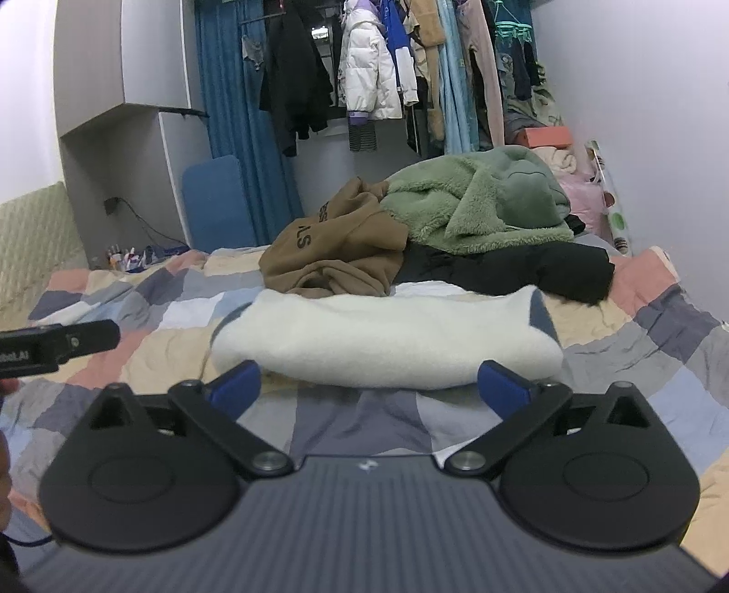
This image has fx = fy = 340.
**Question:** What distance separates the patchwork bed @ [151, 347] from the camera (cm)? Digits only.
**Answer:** 63.9

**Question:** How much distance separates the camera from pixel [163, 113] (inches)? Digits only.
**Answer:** 57.7

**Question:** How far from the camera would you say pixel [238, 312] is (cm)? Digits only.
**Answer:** 49.8

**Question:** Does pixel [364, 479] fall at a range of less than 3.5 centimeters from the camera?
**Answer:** nope

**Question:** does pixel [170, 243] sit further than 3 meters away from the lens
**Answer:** nope

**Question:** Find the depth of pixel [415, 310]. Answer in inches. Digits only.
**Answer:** 19.4

